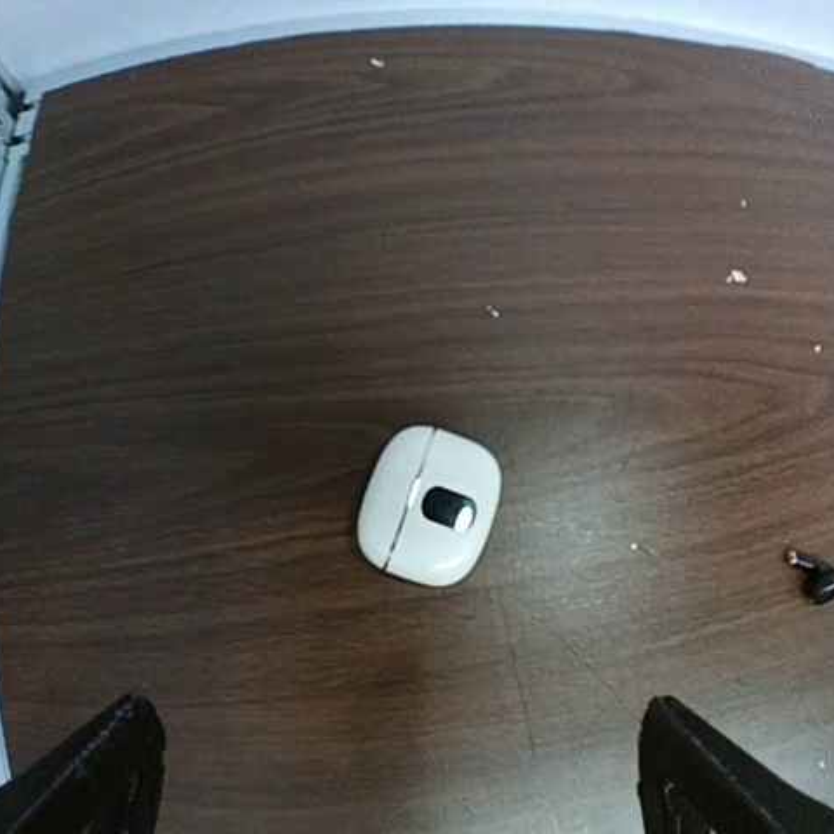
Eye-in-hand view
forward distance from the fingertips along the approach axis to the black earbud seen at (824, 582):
9.6 centimetres
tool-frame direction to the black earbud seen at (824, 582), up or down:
Down
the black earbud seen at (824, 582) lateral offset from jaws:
Right 18.5 centimetres
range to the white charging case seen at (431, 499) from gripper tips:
10.7 centimetres
